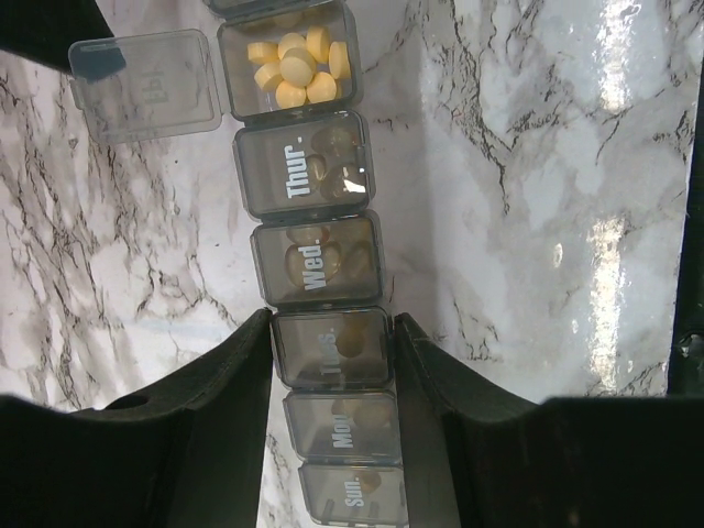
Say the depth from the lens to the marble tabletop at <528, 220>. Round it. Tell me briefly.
It's about 0.17 metres away.

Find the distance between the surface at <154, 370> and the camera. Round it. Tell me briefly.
0.23 metres, roughly.

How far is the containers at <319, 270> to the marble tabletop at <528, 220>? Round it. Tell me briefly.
roughly 0.09 metres

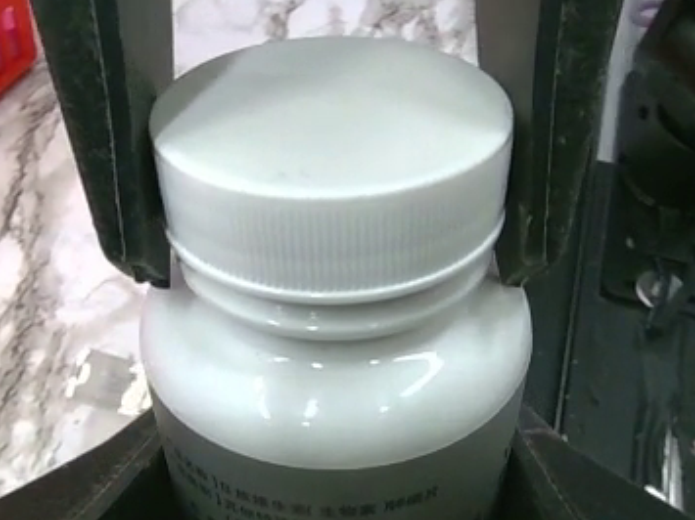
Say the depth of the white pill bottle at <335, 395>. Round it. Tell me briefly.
It's about 0.08 metres away.

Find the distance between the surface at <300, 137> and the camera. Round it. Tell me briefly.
0.07 metres, roughly.

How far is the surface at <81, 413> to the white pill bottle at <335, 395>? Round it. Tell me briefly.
roughly 0.35 metres

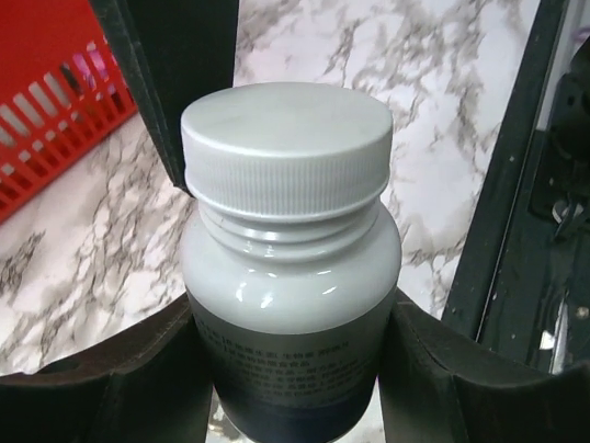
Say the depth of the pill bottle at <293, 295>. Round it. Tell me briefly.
It's about 0.08 metres away.

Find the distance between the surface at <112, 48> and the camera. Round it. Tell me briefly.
0.08 metres, roughly.

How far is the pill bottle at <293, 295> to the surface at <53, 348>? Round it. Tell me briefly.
roughly 0.37 metres

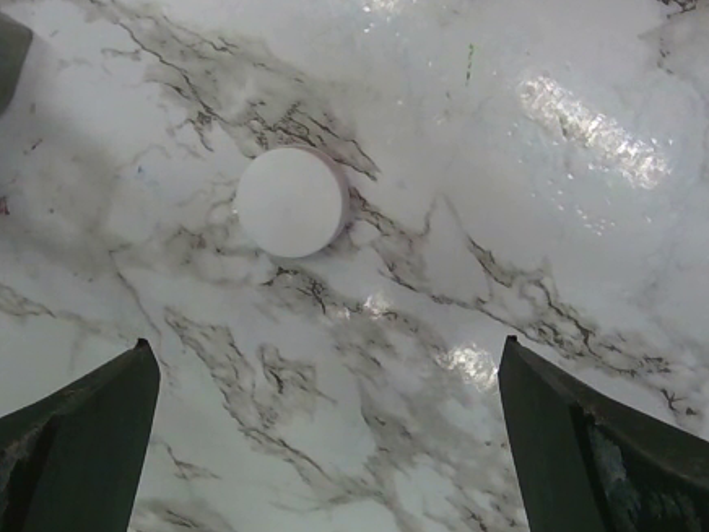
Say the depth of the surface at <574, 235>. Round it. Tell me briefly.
It's about 0.22 metres away.

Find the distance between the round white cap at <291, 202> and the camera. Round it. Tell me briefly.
0.22 metres, roughly.

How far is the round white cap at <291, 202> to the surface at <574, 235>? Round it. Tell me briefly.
roughly 0.10 metres

